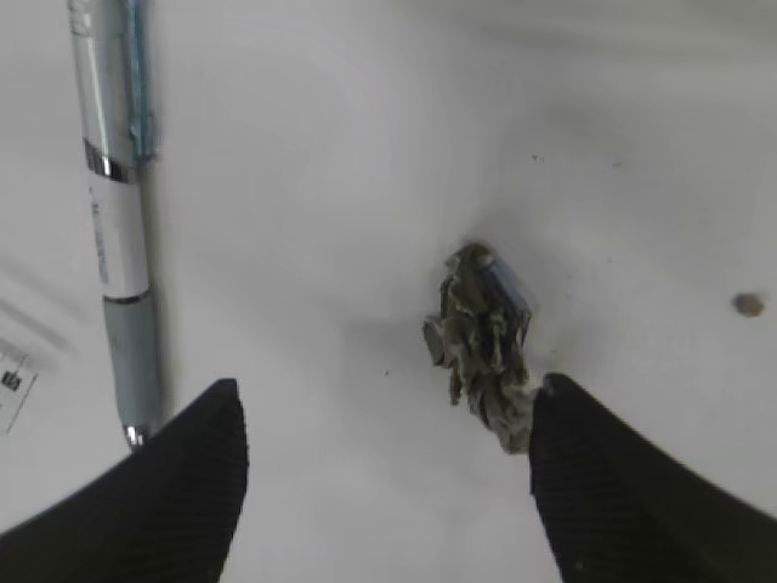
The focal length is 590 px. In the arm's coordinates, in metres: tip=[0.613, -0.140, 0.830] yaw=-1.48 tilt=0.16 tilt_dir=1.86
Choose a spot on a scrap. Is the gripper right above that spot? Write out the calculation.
Scrap: at (483, 340)
Spot straight below the gripper: (406, 299)
Offset right in the image ≈ 0.020 m
Offset up in the image ≈ -0.002 m
Image right, in the arm's axes = (cos(yaw), sin(yaw)) = (cos(-1.48), sin(-1.48)) = (0.091, -0.996)
Image up, in the arm's axes = (-sin(yaw), cos(yaw)) = (0.996, 0.091)
Move = offset right × image right + offset up × image up = 0.020 × (0.091, -0.996) + (-0.002) × (0.996, 0.091) = (0.000, -0.020) m
New position = tip + move = (0.613, -0.140) + (0.000, -0.020) = (0.613, -0.160) m
Distance to move = √(0.000² + (-0.020)²) = 0.02000 m
Lined up (within 0.02 m)? 0.02000 ≥ 0.02, so no
